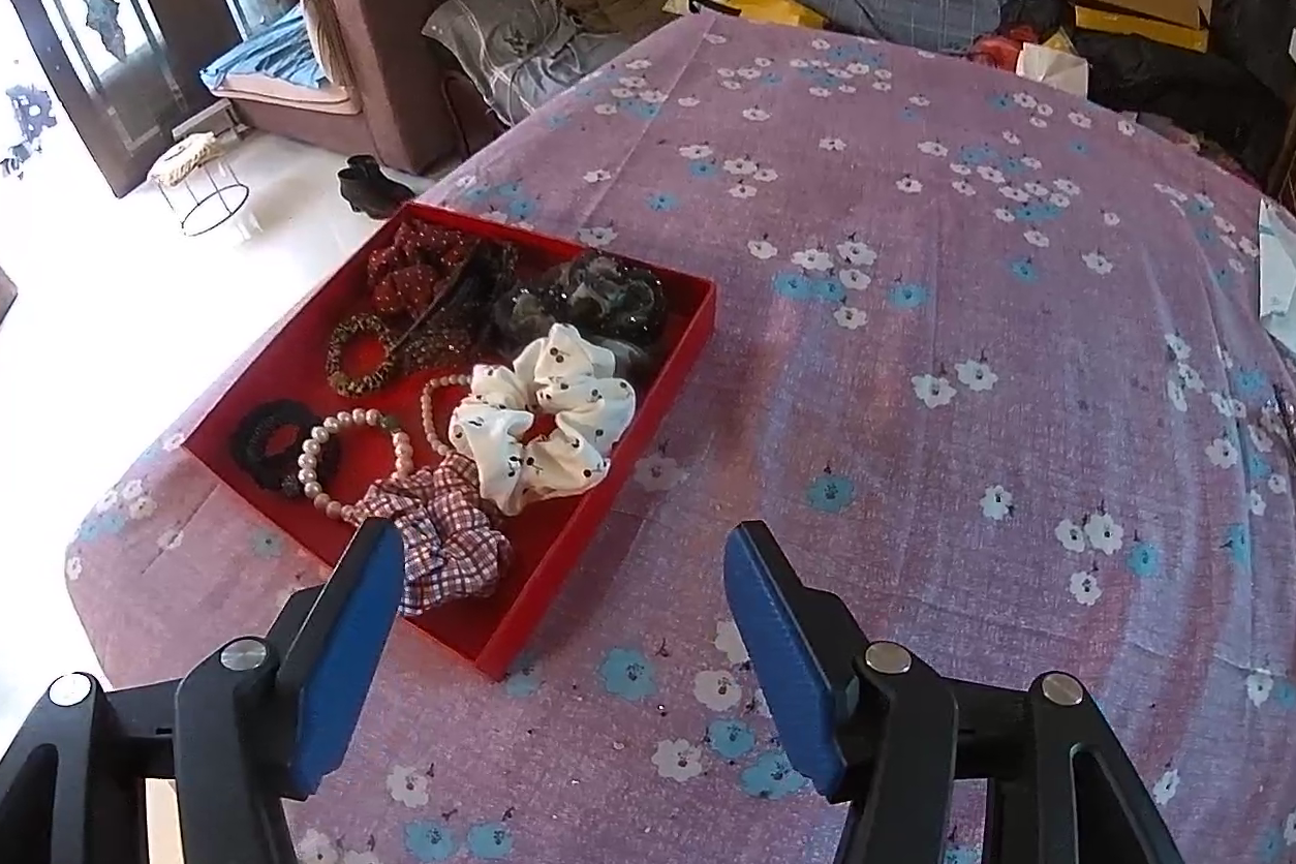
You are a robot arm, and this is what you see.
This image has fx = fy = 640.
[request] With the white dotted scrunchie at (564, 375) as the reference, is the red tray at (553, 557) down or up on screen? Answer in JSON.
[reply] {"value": "down"}
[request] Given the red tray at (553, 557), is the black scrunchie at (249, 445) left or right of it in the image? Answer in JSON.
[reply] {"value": "left"}
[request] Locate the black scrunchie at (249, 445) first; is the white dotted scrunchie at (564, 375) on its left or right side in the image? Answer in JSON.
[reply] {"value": "right"}
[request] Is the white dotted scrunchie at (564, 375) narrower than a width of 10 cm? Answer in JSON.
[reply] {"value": true}
